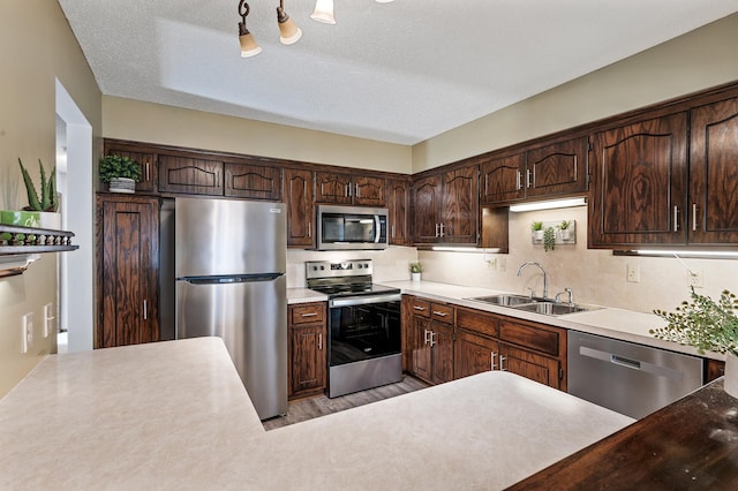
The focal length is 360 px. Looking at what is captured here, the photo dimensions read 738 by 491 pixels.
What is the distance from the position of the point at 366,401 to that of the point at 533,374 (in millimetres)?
1415

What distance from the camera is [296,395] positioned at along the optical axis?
3113mm

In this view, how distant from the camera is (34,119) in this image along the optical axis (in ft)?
4.32

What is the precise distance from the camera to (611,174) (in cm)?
228

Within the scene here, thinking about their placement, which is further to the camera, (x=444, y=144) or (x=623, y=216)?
(x=444, y=144)

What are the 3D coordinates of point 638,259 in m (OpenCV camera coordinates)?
(1.77, 0.09, 2.39)

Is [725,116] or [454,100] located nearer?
[725,116]

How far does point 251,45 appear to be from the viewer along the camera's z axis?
4.50 feet

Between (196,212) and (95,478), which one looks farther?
(196,212)

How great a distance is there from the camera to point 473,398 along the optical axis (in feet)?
3.48

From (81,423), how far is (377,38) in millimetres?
2076

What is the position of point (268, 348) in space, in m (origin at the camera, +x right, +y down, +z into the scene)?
(-0.79, 0.81, 2.85)

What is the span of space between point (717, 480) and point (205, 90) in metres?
3.16

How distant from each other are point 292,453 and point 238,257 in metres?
2.18

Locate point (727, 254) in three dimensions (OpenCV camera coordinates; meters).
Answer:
(1.96, 0.05, 2.00)

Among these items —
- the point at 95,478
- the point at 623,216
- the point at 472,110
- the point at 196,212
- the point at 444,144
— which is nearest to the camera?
the point at 95,478

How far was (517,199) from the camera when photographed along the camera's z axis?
2.90 meters

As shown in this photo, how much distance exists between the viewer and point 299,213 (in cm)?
346

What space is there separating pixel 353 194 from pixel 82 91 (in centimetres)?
226

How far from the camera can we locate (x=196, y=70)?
7.84 ft

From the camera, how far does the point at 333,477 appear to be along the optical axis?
0.68 metres

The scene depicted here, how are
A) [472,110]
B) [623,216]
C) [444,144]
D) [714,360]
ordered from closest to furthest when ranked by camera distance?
[714,360] < [623,216] < [472,110] < [444,144]

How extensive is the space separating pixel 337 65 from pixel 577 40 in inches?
54.7
